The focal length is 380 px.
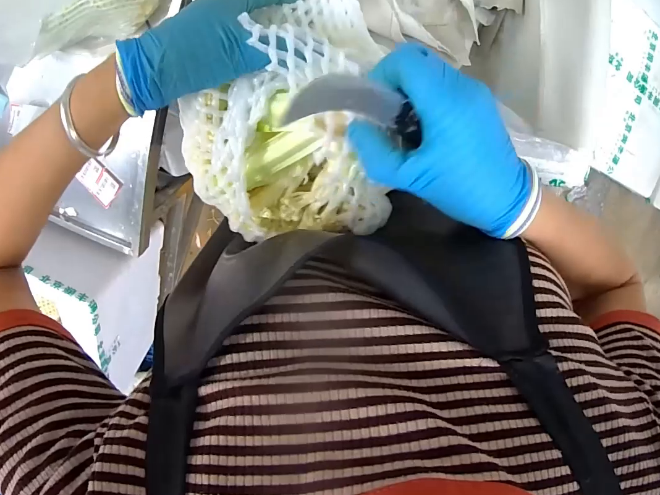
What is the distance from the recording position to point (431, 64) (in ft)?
0.613

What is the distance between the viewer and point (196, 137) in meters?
0.247

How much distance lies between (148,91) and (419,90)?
0.518 ft

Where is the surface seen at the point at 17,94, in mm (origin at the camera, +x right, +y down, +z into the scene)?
(-688, -306, 570)

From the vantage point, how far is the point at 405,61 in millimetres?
185

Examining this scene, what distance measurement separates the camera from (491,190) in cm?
21.0

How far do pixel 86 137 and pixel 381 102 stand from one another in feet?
0.608

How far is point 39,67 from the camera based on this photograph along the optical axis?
1.763 ft

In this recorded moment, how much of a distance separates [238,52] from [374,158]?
0.105 meters

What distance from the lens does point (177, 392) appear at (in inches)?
6.94

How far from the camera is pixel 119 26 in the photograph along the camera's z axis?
45.5 cm

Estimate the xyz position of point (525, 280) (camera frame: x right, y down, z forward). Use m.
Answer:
(0.118, 0.023, 0.208)

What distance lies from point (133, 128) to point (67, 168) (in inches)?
19.14

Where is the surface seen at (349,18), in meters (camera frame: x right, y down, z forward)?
(0.016, -0.175, 0.255)

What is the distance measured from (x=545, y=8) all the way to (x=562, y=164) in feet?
0.648

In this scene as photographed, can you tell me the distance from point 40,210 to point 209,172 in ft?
0.439

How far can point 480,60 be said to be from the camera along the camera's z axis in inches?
22.28

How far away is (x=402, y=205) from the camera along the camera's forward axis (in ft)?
1.040
